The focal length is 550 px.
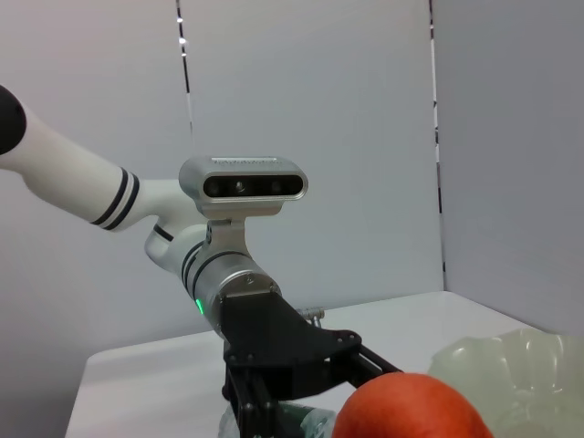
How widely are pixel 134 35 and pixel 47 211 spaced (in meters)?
0.291

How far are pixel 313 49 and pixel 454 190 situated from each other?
321 mm

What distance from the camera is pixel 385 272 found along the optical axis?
954 mm

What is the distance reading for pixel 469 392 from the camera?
545 mm

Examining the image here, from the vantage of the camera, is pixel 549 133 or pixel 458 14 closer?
pixel 549 133

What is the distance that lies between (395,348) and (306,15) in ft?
1.709

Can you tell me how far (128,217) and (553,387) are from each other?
45.5 cm

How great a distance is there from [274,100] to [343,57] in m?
0.132

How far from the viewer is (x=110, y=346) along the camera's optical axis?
86.7cm

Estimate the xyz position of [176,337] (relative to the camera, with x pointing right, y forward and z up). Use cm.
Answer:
(-19.5, 88.9, -18.7)

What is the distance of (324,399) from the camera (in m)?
0.605

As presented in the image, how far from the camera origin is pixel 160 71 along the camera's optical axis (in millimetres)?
838

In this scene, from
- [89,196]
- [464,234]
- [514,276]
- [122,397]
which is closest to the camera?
[89,196]

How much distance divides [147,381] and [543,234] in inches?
21.16

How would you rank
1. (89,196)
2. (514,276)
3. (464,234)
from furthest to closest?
1. (464,234)
2. (514,276)
3. (89,196)

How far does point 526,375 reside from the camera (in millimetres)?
566

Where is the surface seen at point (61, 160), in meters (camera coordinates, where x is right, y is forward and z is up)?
(-0.212, 0.499, 0.054)

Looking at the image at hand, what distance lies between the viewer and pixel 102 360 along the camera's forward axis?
784 mm

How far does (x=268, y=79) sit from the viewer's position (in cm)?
87.1

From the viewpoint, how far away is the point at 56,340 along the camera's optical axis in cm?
85.0

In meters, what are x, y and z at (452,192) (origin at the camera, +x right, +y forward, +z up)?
(0.254, 0.914, 0.047)

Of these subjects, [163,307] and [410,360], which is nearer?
[410,360]
